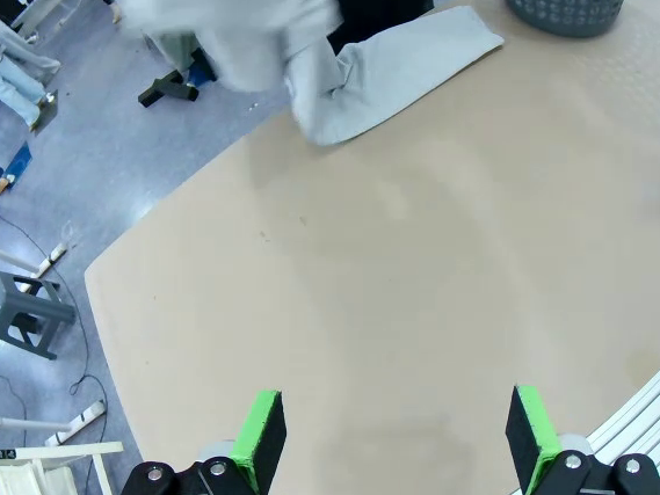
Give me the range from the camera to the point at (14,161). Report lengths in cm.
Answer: Around 251.5 centimetres.
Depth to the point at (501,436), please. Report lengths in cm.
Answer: It's about 37.9 centimetres away.
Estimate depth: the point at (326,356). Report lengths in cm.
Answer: The point at (326,356) sits about 46.8 centimetres away.
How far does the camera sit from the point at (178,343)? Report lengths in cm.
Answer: About 53.7 centimetres.
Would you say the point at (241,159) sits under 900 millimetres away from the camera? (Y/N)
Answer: Y
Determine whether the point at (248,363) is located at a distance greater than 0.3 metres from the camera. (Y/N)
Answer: Y
